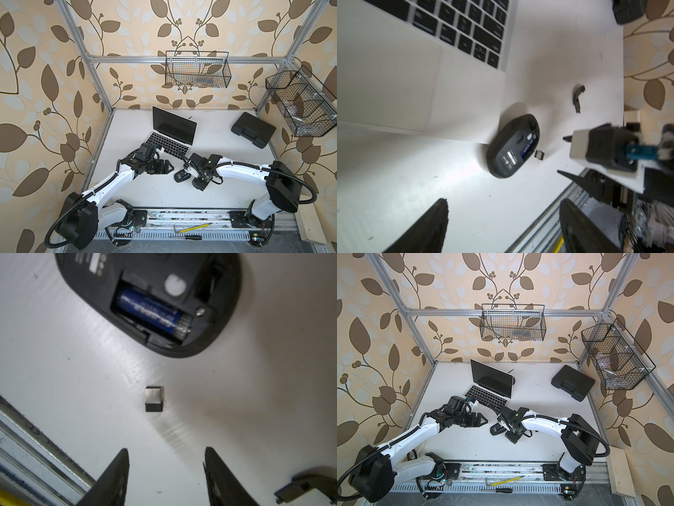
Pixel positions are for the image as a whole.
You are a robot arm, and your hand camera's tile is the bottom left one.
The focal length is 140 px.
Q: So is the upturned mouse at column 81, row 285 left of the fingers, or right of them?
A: left
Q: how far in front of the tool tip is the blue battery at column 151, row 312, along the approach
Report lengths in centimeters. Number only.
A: 2.3
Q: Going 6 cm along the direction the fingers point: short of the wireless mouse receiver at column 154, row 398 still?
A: no
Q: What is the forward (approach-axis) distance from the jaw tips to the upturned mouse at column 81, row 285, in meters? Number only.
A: 0.026
